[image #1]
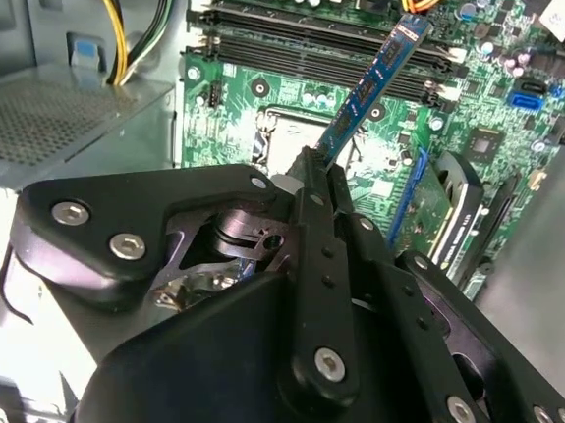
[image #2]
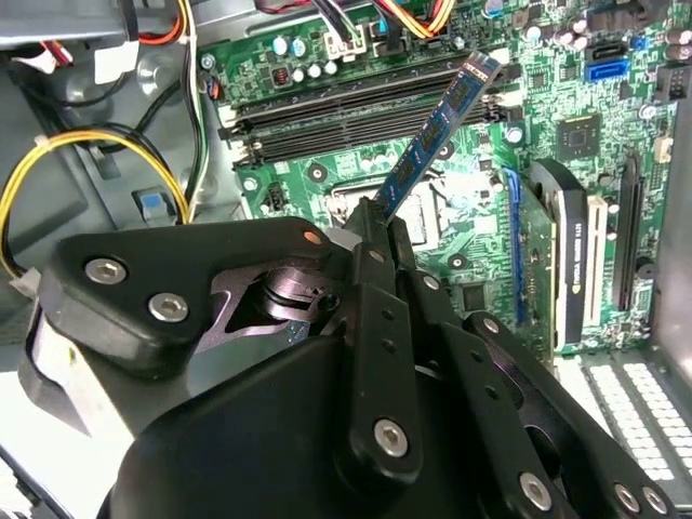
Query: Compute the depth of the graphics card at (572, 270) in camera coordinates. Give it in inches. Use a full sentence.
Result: The distance from the camera to the graphics card at (572, 270) is 7.6 inches.
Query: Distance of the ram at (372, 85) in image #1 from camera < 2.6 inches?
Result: no
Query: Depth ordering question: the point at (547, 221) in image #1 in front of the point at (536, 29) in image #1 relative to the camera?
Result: no
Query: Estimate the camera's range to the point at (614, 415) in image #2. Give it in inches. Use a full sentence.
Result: The depth of the point at (614, 415) in image #2 is 10.1 inches.
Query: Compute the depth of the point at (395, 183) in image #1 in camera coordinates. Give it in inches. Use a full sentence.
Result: Seen from the camera, the point at (395, 183) in image #1 lies at a depth of 10.6 inches.
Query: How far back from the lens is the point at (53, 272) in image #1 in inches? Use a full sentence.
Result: Along the camera's viewing axis, the point at (53, 272) in image #1 is 2.8 inches out.
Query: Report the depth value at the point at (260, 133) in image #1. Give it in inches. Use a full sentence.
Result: Looking through the camera, the point at (260, 133) in image #1 is about 10.2 inches away.
